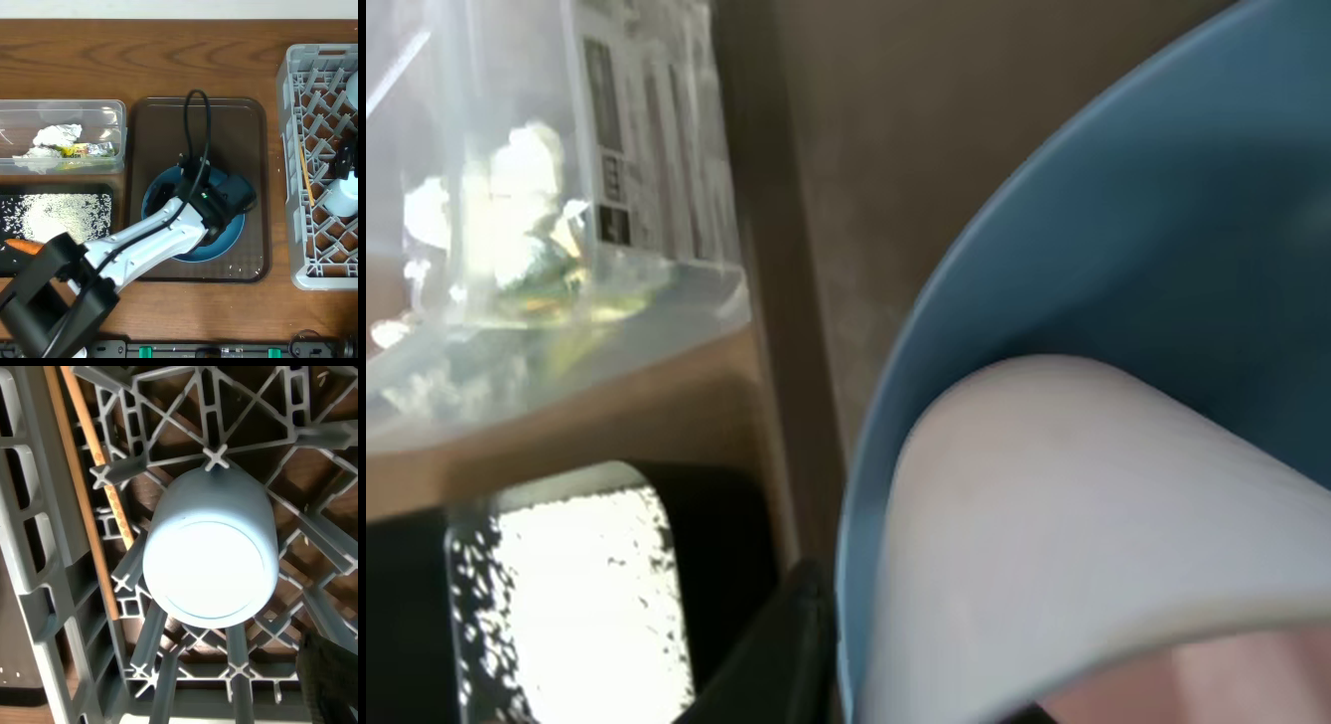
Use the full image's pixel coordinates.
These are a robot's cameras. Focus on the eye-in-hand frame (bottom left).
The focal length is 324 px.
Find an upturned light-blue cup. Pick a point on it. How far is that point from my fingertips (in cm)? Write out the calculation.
Where the fingertips would meet: at (132, 662), depth ≈ 9.5 cm
Upturned light-blue cup: at (210, 545), depth ≈ 13.0 cm
Ahead = object depth - fingertip depth = 13.0 - 9.5 = 3.5 cm
Right of the fingertips ≈ 3.1 cm
Down from the fingertips ≈ -3.4 cm
Total distance = √(ahead² + right² + down²) = √(3.5² + 3.1² + (-3.4)²) = 5.8 cm
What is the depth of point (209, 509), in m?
0.129
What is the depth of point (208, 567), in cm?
13.3
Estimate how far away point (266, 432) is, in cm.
20.3
